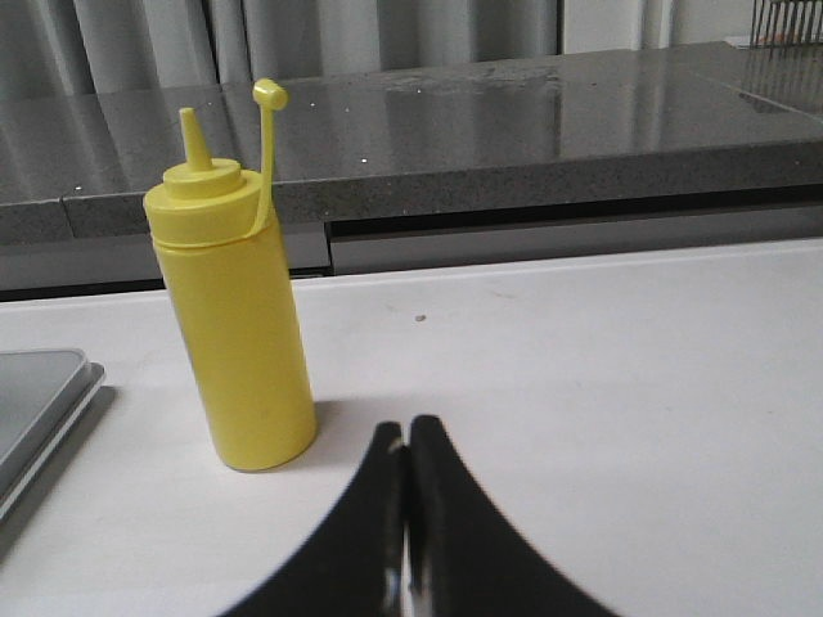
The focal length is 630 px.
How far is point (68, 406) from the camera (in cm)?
40.7
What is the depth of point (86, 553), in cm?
33.1
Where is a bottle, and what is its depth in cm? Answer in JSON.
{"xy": [210, 212], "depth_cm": 29.9}
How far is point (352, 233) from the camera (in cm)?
59.9
